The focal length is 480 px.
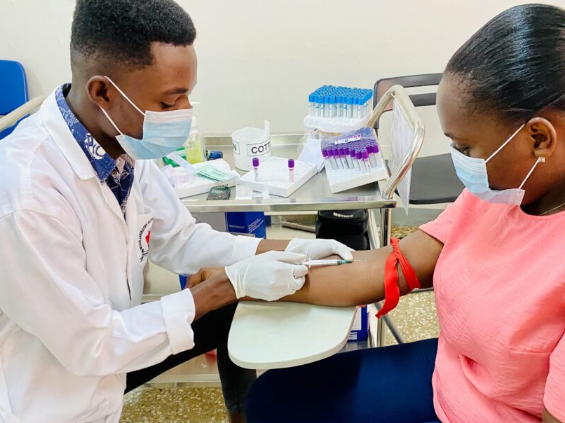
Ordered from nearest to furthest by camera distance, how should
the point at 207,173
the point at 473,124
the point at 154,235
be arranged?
the point at 473,124 → the point at 154,235 → the point at 207,173

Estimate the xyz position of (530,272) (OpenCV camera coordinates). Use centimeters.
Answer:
(40, 10, 75)

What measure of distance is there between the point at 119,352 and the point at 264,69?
77.1 inches

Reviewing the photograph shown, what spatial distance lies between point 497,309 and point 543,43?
0.42m

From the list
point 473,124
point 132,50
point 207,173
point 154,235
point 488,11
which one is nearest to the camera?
point 473,124

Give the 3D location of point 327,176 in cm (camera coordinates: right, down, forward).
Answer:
(15, -12, 157)

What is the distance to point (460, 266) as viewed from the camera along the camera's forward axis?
90cm

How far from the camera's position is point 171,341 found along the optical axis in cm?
101

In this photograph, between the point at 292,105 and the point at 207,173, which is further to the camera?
the point at 292,105

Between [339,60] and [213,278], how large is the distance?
1795 mm

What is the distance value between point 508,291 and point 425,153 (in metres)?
2.07

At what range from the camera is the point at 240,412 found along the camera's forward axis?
143cm

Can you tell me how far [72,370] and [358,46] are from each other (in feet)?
6.95

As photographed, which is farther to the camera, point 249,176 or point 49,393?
point 249,176

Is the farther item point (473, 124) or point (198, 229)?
point (198, 229)

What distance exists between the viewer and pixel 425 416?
102 centimetres

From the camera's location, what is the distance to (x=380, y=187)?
151 cm

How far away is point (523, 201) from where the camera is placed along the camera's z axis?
0.83 m

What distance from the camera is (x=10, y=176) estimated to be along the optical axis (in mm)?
876

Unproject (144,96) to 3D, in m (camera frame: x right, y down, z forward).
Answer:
(-0.27, -0.23, 0.97)

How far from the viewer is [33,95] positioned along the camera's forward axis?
2.89m

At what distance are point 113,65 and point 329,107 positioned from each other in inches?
39.2

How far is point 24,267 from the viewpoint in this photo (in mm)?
866
